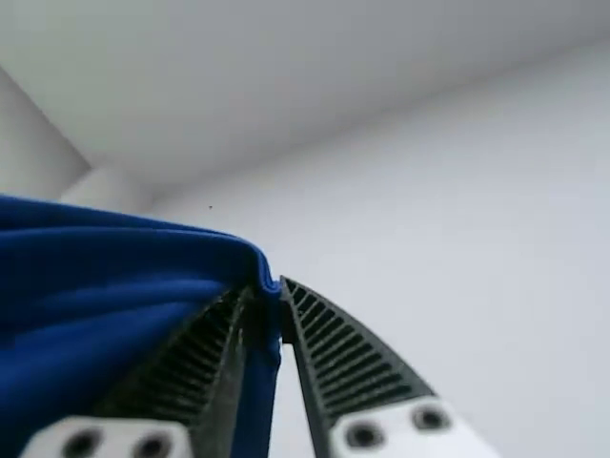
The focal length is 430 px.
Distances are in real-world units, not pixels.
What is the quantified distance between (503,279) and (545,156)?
7.49 inches

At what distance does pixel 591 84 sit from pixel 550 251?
12.33 inches

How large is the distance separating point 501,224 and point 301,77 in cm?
44.6

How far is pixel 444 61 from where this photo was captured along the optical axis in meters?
0.697

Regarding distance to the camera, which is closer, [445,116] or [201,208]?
[445,116]

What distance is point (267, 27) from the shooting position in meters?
0.694

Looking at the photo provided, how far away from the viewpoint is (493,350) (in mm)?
329

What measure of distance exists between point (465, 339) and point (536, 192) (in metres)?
0.194

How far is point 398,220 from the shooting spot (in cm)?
51.2

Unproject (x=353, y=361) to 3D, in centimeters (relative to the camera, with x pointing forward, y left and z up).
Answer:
(9.4, -1.2, -3.0)

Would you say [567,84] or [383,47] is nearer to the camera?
[567,84]

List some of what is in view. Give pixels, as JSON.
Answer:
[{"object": "blue shirt", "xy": [106, 306]}]

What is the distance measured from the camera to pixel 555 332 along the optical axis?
31.9 centimetres

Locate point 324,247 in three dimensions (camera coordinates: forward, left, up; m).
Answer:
(0.536, -0.031, -0.031)

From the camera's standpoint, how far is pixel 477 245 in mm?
425

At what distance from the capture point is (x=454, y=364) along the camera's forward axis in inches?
13.16

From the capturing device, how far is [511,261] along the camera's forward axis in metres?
0.390

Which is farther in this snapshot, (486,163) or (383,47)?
(383,47)
